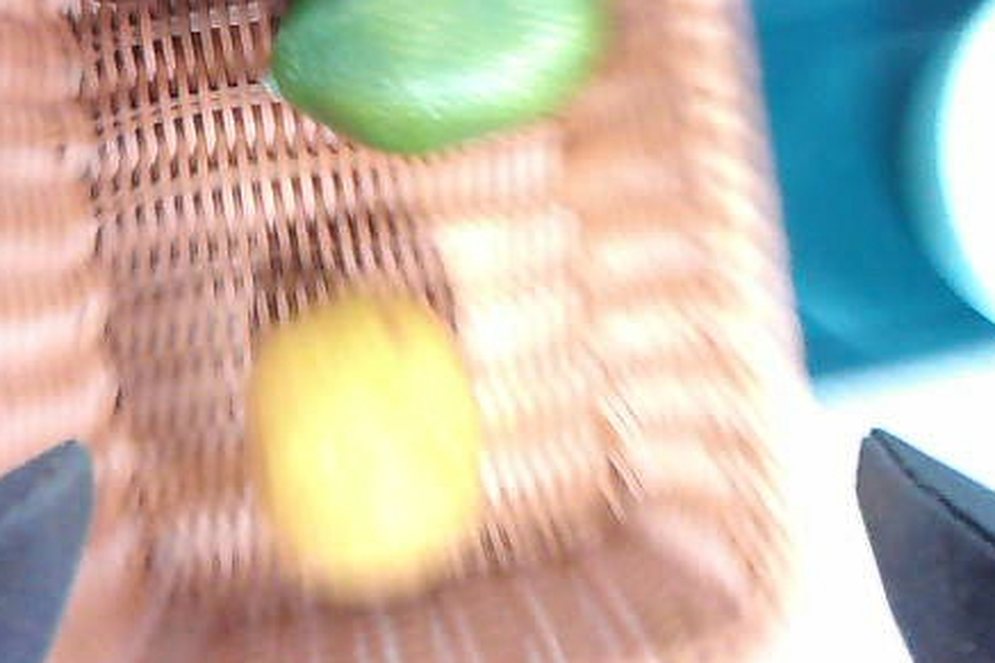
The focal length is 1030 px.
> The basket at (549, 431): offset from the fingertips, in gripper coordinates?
right 1.9 centimeters / down 9.0 centimeters / forward 15.0 centimeters
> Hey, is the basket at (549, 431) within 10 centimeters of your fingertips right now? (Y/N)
N
